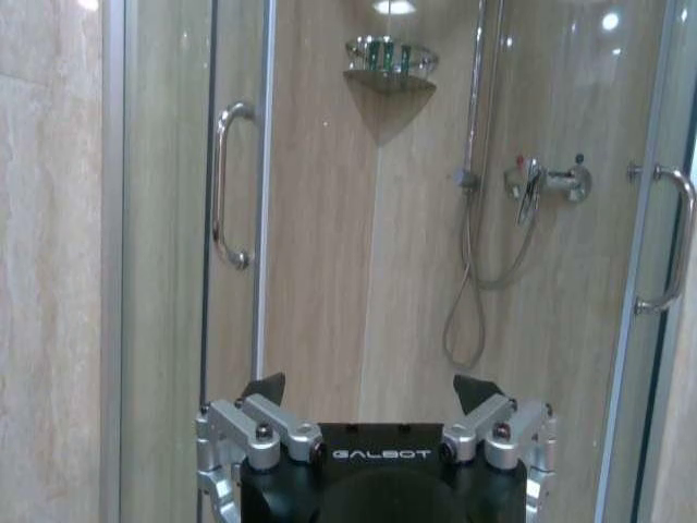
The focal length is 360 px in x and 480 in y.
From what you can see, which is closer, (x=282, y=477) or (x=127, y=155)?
(x=282, y=477)

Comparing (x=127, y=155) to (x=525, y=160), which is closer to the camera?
(x=127, y=155)

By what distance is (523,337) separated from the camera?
97.2 cm

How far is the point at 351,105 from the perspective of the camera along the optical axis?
3.870ft

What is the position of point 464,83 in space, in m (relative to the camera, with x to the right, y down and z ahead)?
(0.345, -0.420, 1.090)

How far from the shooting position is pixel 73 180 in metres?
0.66

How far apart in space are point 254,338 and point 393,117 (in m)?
0.97

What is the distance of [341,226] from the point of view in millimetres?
1204

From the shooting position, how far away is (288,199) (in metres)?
1.03

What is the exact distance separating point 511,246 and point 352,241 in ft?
1.69

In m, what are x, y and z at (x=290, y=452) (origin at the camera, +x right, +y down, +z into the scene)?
(-0.021, 0.049, 0.122)

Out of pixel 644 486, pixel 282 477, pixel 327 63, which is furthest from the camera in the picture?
pixel 327 63

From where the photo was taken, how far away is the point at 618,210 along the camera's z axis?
828mm

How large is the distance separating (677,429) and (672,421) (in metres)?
0.02

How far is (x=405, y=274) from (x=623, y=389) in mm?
771

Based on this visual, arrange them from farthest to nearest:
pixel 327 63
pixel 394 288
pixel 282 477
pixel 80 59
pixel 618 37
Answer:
pixel 394 288 → pixel 327 63 → pixel 618 37 → pixel 80 59 → pixel 282 477

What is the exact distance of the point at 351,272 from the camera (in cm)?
126.5

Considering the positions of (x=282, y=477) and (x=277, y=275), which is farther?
(x=277, y=275)

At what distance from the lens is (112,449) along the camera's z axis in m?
0.72

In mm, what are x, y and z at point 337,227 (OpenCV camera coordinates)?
(-51, -97, 1192)

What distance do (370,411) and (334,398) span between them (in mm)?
153

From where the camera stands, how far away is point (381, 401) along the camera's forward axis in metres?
1.29

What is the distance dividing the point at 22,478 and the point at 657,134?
111.0 centimetres
